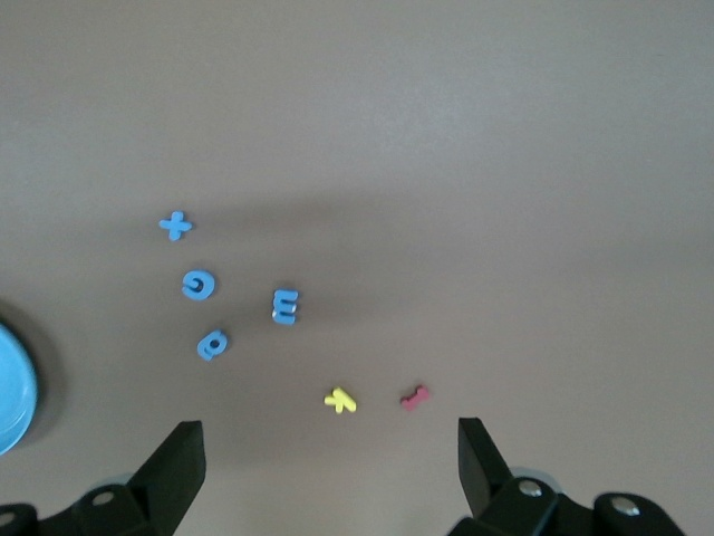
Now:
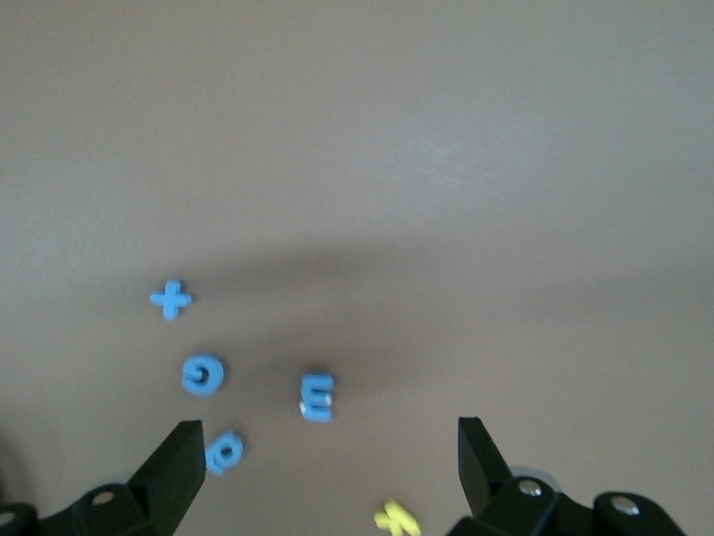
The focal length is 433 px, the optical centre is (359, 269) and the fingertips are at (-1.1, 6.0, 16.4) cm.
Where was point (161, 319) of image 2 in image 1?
[166, 240]
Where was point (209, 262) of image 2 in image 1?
[207, 199]
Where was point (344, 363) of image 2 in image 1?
[318, 285]
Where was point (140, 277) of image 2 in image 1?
[150, 207]
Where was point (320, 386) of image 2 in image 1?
[289, 298]
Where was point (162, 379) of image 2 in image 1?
[165, 286]
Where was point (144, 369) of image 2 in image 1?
[152, 278]
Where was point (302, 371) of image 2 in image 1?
[278, 287]
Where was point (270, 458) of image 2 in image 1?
[247, 350]
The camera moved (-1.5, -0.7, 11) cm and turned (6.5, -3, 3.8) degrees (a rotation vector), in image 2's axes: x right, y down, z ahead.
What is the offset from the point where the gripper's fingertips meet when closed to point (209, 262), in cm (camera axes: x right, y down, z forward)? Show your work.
Match in image 1: (207, 199)
Lens distortion: small
Without the rotation = (207, 199) rotated by (-6.5, 3, -3.8) degrees = (231, 259)
Parallax in x = 231 - 209 = 22 px
Pixels from centre = 231 - 359 = -128 px
Depth = (focal length * move right - pixels from centre * move ahead) / parallax = (433 * (-1.5) - (-128) * 11) / 22 = (-649.5 - (-1408)) / 22 = 758.5 / 22 = 34.5 cm
Right of the camera = (x - centre x) * depth / focal length = (209 - 359) * 34.5 / 433 = -12.0 cm
Down from the camera = (y - centre y) * depth / focal length = (262 - 269) * 34.5 / 433 = -0.6 cm
Offset = (right, down, depth) - fingertips = (-12.0, -0.6, 34.5) - (-1.1, 6.0, 16.4) = (-10.9, -6.6, 18.1) cm
Would the fingertips close on that exact spot? no
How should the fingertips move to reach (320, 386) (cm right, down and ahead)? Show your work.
Match in image 1: (289, 298)
Lens distortion: small
Without the rotation = (289, 298) rotated by (-6.5, 3, -3.8) degrees = (315, 351)
Parallax in y = 351 - 386 = -35 px
Pixels from centre = 351 - 269 = 82 px
Depth = (focal length * move down - pixels from centre * move ahead) / parallax = (433 * (-0.7) - 82 * 11) / (-35) = (-303.1 - 902) / (-35) = -1205.1 / (-35) = 34.4 cm
Right of the camera = (x - centre x) * depth / focal length = (320 - 359) * 34.4 / 433 = -3.1 cm
Down from the camera = (y - centre y) * depth / focal length = (386 - 269) * 34.4 / 433 = 9.3 cm
Offset = (right, down, depth) - fingertips = (-3.1, 9.3, 34.4) - (-1.1, 6.0, 16.4) = (-2.0, 3.3, 18.0) cm
Would the fingertips close on that exact spot? no
